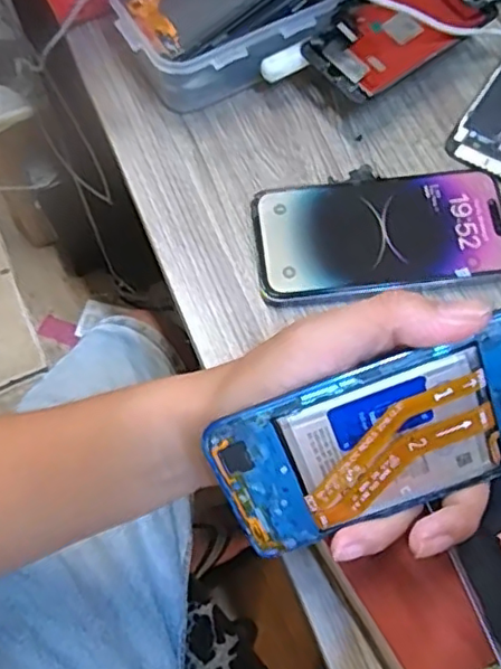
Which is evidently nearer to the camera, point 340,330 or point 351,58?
point 340,330

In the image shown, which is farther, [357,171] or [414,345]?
[357,171]

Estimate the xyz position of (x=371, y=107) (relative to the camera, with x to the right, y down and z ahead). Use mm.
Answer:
(85, -158, 478)

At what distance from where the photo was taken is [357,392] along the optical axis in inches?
10.04

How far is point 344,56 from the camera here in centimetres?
44.6

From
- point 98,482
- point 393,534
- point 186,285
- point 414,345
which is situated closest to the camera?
point 414,345

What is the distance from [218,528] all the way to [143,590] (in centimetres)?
53.5

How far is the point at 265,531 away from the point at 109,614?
0.863ft

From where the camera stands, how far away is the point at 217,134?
0.47m

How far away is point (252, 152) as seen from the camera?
0.46 m

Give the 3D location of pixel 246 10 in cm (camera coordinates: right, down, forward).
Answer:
(-0.2, -20.2, 42.9)

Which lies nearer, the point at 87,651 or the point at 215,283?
the point at 215,283

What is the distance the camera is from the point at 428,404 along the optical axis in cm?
26.0

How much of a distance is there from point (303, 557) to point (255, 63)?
0.32 meters

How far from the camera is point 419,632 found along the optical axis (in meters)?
0.30

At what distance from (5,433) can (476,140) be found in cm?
35.1

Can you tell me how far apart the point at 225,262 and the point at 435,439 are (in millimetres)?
204

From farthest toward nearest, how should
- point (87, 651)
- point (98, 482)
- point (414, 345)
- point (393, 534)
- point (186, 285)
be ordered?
point (87, 651) > point (186, 285) > point (98, 482) > point (393, 534) > point (414, 345)

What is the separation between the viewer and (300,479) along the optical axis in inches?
10.69

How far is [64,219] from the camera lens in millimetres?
1260

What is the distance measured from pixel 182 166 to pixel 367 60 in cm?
14.0

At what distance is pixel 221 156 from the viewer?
462 mm

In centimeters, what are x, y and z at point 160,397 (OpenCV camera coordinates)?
(-4.1, 2.9, 30.7)
